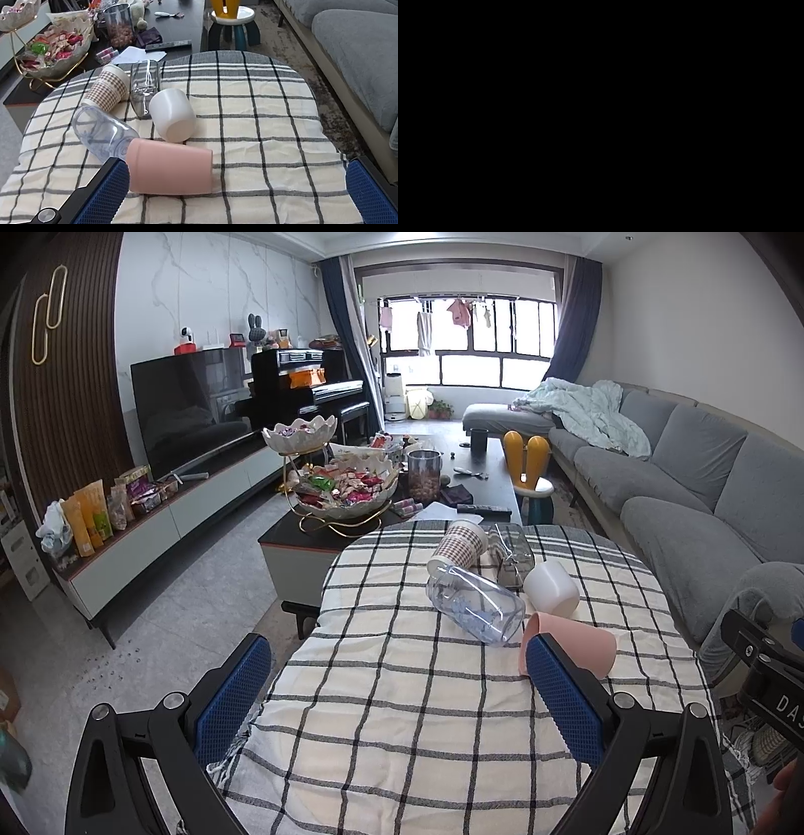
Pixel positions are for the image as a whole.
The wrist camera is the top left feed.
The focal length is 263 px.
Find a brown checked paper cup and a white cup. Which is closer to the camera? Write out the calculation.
Brown checked paper cup: pixel (109, 85), depth: about 44.0 cm
White cup: pixel (172, 113), depth: about 38.0 cm
Comparison: 38.0 < 44.0
Closer to the camera: white cup
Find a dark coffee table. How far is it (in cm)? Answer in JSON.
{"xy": [187, 8], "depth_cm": 119.9}
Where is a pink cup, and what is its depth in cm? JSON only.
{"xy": [172, 171], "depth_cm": 29.5}
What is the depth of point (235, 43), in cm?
154.0
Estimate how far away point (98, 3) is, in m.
1.129
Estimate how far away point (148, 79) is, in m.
0.524
